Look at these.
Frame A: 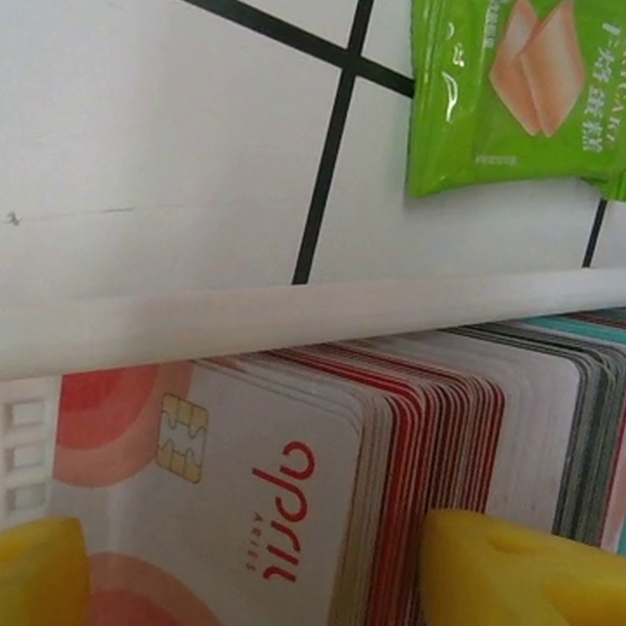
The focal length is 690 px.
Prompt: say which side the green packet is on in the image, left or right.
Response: right

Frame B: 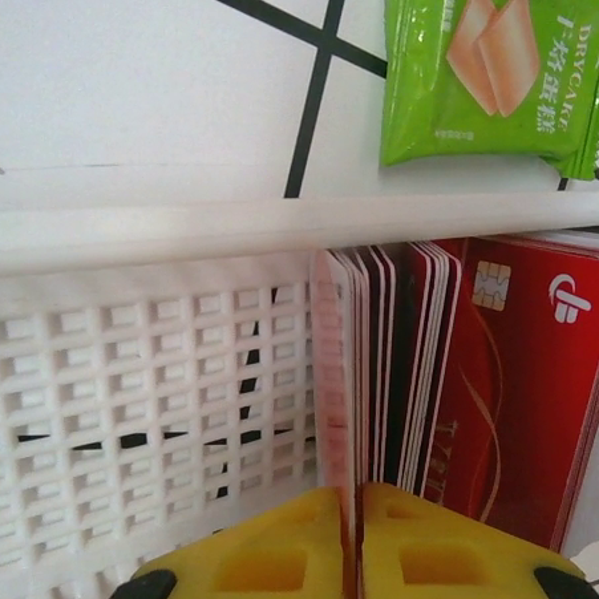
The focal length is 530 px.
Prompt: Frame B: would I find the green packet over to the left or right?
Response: right

